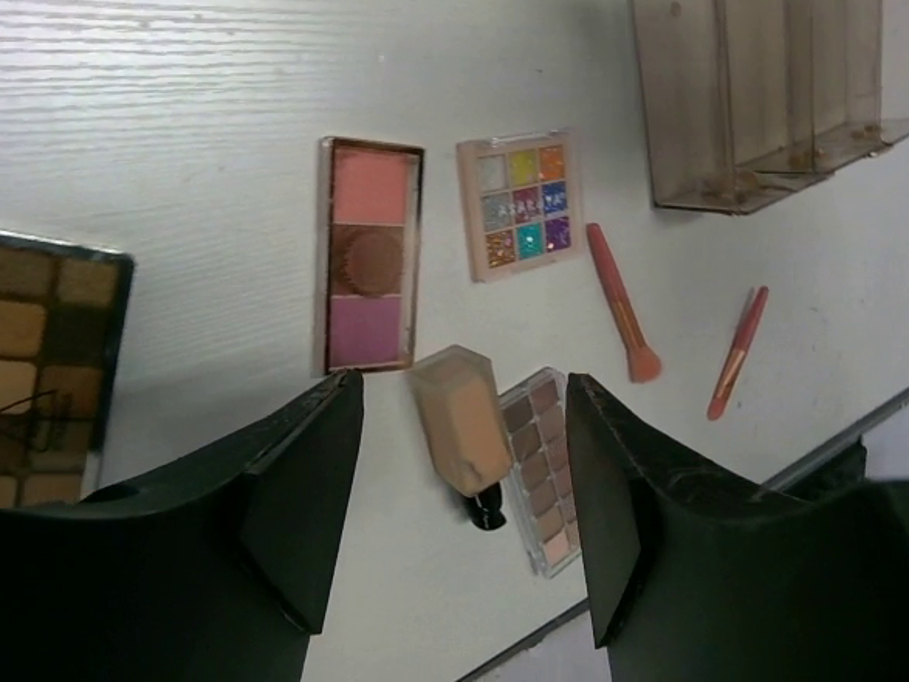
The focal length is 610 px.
Exercise: find the lateral displacement from the fingertips to the multicoloured palette near (521, 194). Answer in inches.

Roughly 0.9 inches right.

Exercise: find the lateral displacement from the fingertips to the brown palette near (542, 495). Answer in inches.

Roughly 1.6 inches right.

Exercise: find the lateral displacement from the fingertips to the pink palette near (373, 179). Answer in inches.

Roughly 1.7 inches left.

If the hand keeps moving straight where it points, how far until the fingertips are level with the pink palette near (373, 179)? Answer in inches.

Roughly 5.3 inches ahead of the tips.

